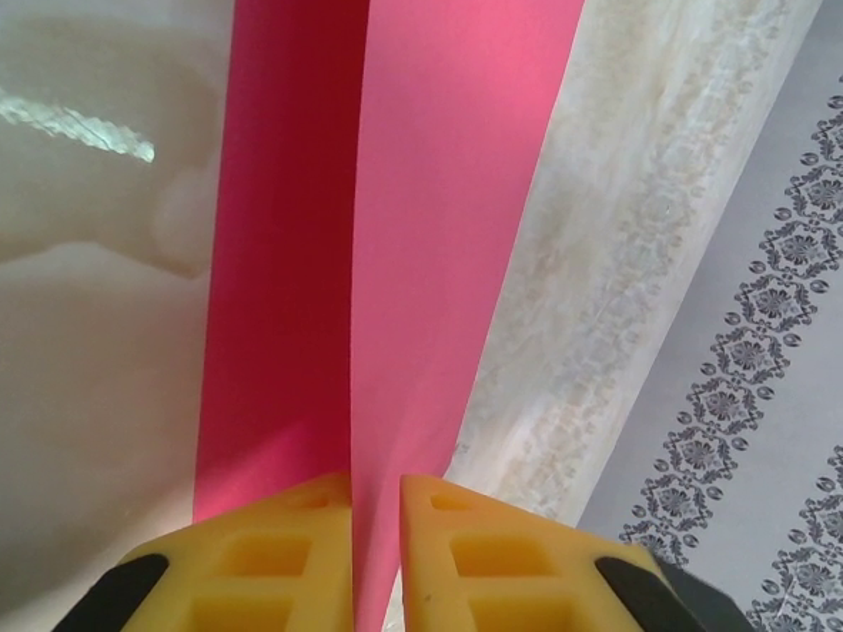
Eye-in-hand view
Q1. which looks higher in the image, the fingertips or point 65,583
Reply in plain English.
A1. In the image, the fingertips appear higher than point 65,583.

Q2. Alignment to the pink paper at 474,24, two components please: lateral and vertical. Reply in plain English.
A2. Translate 1.5 cm right and 7.1 cm up.

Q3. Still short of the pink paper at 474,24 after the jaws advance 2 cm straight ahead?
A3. yes

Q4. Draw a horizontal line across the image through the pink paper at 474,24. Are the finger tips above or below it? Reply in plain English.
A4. The finger tips appear below the pink paper at 474,24 in the image.

